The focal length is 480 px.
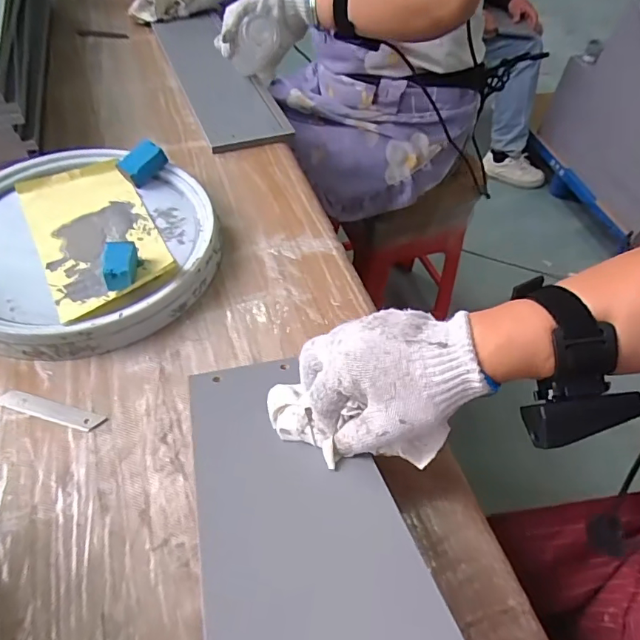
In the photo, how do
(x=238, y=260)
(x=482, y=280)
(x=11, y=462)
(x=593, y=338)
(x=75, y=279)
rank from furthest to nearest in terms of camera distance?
1. (x=482, y=280)
2. (x=238, y=260)
3. (x=75, y=279)
4. (x=11, y=462)
5. (x=593, y=338)

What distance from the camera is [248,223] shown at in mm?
613

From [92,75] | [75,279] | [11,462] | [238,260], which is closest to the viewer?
[11,462]

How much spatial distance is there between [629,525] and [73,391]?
52.5 centimetres

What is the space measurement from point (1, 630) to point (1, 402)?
7.47 inches

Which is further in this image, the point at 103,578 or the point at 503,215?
the point at 503,215

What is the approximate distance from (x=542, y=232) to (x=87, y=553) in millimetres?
2039

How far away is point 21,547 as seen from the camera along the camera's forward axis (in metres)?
0.37

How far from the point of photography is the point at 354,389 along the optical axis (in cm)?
32.2

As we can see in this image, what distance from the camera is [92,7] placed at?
102.1cm

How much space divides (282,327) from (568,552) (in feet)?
1.15

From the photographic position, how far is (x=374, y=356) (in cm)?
31.6

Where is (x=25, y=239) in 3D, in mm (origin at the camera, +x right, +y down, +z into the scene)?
(-330, -90, 548)

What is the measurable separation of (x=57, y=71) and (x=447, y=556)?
0.92m

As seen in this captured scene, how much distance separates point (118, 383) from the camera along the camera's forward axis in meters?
0.46

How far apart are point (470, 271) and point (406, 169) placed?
1037 mm

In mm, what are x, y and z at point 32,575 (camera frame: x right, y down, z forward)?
(-214, 191, 361)

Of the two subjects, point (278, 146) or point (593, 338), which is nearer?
point (593, 338)

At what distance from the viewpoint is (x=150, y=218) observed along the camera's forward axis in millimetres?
582

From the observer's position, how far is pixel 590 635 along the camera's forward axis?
0.43 metres

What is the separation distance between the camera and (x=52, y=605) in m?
0.35

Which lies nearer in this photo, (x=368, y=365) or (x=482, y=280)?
(x=368, y=365)

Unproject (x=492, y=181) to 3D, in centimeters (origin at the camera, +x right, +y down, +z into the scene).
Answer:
(75.4, -60.4, 212.0)
